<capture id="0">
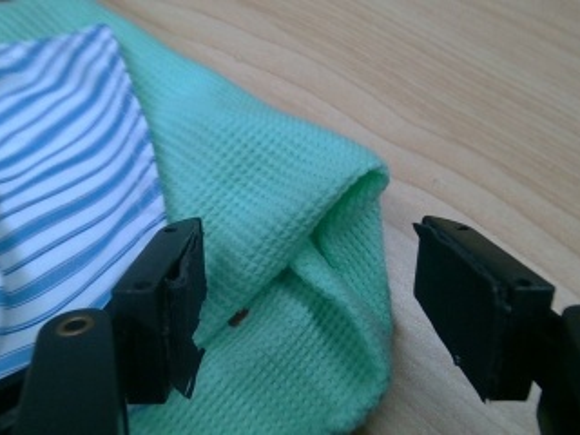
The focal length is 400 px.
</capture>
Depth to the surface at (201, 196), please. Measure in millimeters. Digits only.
100
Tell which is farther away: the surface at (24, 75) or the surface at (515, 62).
surface at (515, 62)
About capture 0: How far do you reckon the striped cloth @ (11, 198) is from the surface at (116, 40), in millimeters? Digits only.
65
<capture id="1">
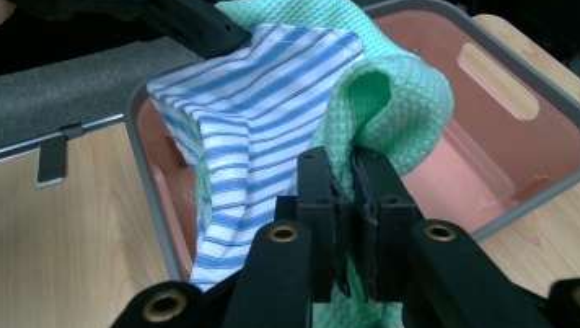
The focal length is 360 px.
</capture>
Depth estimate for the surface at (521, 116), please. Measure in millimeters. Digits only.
260
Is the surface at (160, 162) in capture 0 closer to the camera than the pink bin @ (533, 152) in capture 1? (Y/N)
Y.
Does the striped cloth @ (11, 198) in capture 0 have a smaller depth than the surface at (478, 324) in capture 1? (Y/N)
N.
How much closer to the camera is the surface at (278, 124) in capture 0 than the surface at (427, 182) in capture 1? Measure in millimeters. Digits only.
188
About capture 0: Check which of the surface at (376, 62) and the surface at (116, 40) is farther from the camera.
surface at (376, 62)
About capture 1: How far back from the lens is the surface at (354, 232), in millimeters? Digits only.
89
